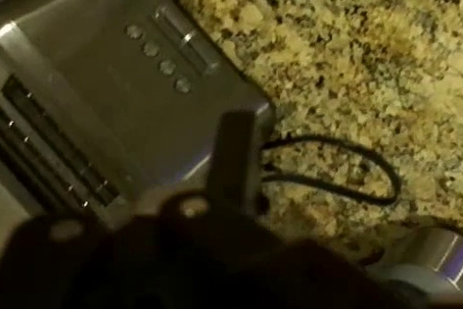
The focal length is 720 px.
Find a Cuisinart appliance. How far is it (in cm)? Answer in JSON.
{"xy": [88, 89], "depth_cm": 63.1}
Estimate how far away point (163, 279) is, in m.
0.113
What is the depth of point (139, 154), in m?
0.633
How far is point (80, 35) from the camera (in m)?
0.652
